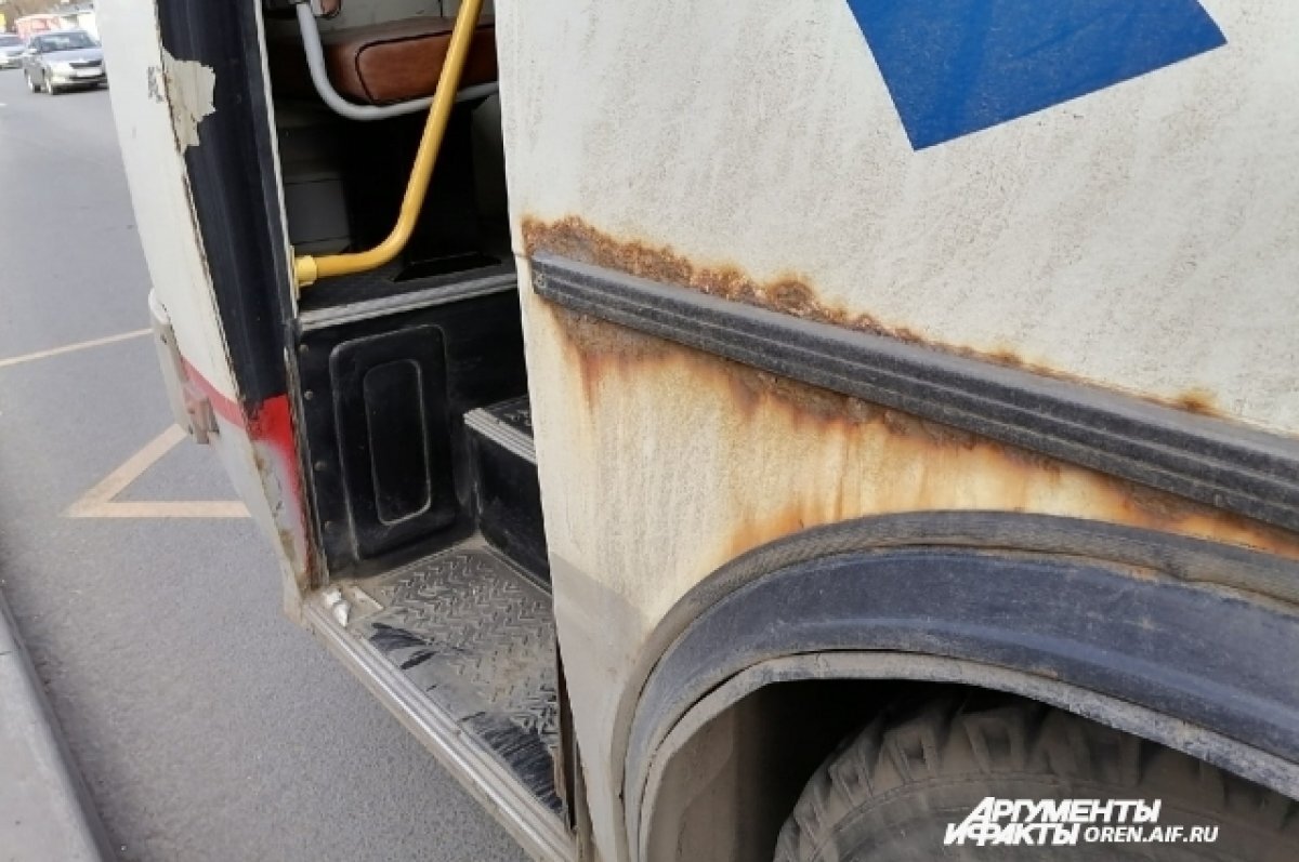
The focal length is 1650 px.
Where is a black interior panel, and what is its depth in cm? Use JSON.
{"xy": [403, 426], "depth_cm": 337.0}
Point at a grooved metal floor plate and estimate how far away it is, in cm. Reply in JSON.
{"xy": [479, 653], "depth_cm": 317.0}
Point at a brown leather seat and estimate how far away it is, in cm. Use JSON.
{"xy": [402, 58], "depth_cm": 322.5}
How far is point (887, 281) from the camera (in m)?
1.934
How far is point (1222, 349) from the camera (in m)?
1.762
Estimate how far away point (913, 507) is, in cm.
197.4
